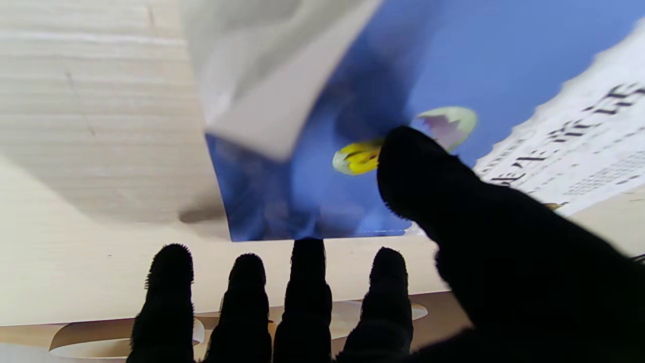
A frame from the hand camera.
(1) How far is the blue cover at pixel column 428, row 61 from me, looking through this camera? I need it in cm.
Solution: 7.7
(2) How far is the spot at pixel column 266, row 43 from me, looking through this camera? I need it in cm.
Solution: 7.2
(3) How far is the spot at pixel column 293, row 102 from me, looking through this camera? I need it in cm.
Solution: 8.9
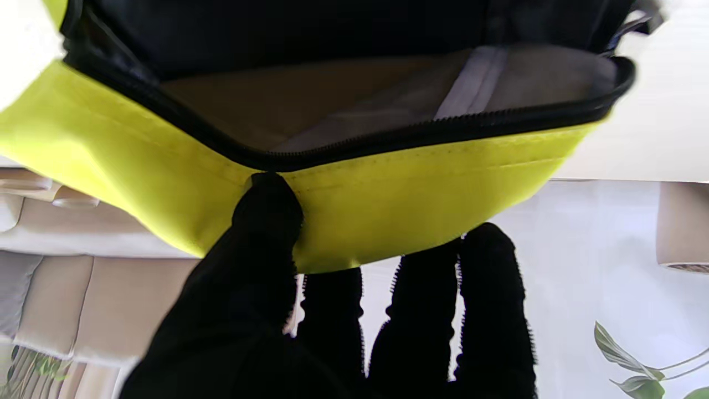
(4) How far is the spot at pixel column 642, row 201 from me, looking through this camera? I need it in cm.
Solution: 51.1
(5) How far is the spot at pixel column 116, row 234 from me, looking through this camera? I need it in cm.
Solution: 63.1
(6) How far is the spot at pixel column 538, row 359 from me, looking through this camera? I need it in cm.
Solution: 50.1
